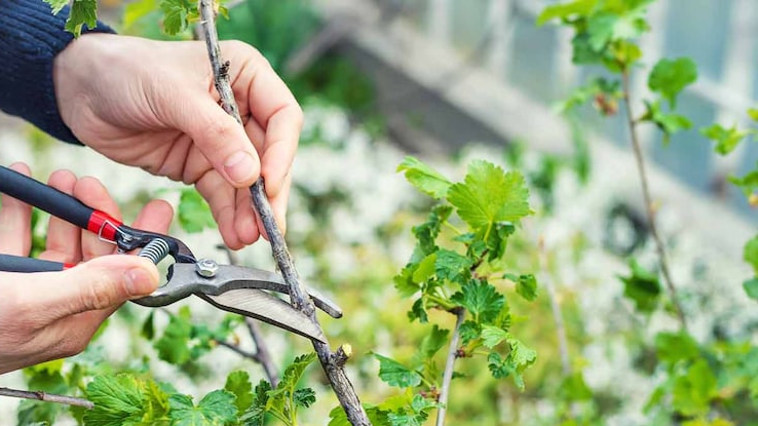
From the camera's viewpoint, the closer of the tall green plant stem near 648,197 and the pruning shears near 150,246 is the pruning shears.
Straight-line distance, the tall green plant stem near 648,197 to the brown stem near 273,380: 11in.
